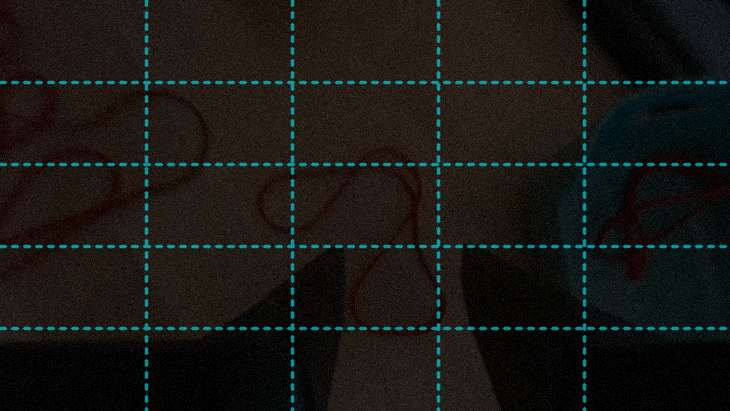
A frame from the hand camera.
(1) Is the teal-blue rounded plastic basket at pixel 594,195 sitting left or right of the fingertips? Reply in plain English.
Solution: Right, I think.
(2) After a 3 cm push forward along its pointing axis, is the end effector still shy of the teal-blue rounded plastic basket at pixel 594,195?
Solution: yes
